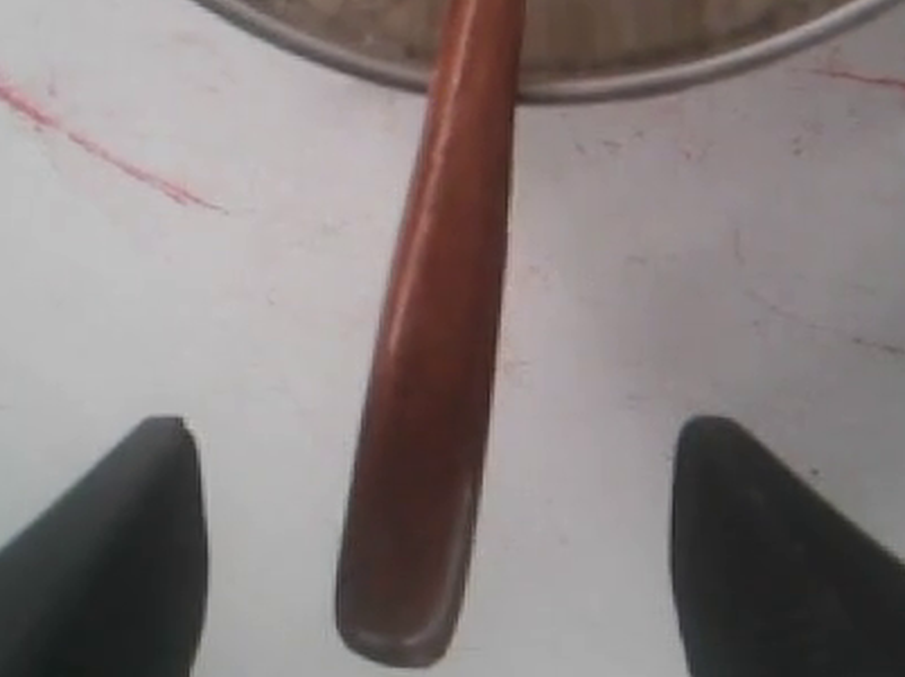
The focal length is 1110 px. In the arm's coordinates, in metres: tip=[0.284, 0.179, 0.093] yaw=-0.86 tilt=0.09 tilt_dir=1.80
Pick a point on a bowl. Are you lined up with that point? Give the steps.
Bowl: at (610, 57)
Going straight down, the gripper lands at: (444, 522)
Error right in the image ≈ 0.017 m
Error up in the image ≈ 0.051 m
Image right, in the arm's axes = (cos(yaw), sin(yaw)) = (cos(-0.86), sin(-0.86)) = (0.652, -0.758)
Image up, in the arm's axes = (-sin(yaw), cos(yaw)) = (0.758, 0.652)
Move = error right × image right + error up × image up = 0.017 × (0.652, -0.758) + 0.051 × (0.758, 0.652) = (0.050, 0.020) m
New position = tip + move = (0.284, 0.179) + (0.050, 0.020) = (0.334, 0.199) m
Distance to move = √(0.050² + 0.020²) = 0.054 m
Lined up (within 0.02 m)? 0.054 ≥ 0.02, so no
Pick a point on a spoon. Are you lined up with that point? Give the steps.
Spoon: at (434, 328)
Going straight down, the gripper lands at: (444, 522)
Error right in the image ≈ -0.001 m
Error up in the image ≈ 0.023 m
Image right, in the arm's axes = (cos(yaw), sin(yaw)) = (cos(-0.86), sin(-0.86)) = (0.652, -0.758)
Image up, in the arm's axes = (-sin(yaw), cos(yaw)) = (0.758, 0.652)
Move = error right × image right + error up × image up = -0.001 × (0.652, -0.758) + 0.023 × (0.758, 0.652) = (0.017, 0.016) m
New position = tip + move = (0.284, 0.179) + (0.017, 0.016) = (0.301, 0.195) m
Distance to move = √(0.017² + 0.016²) = 0.023 m
Lined up (within 0.02 m)? 0.023 ≥ 0.02, so no
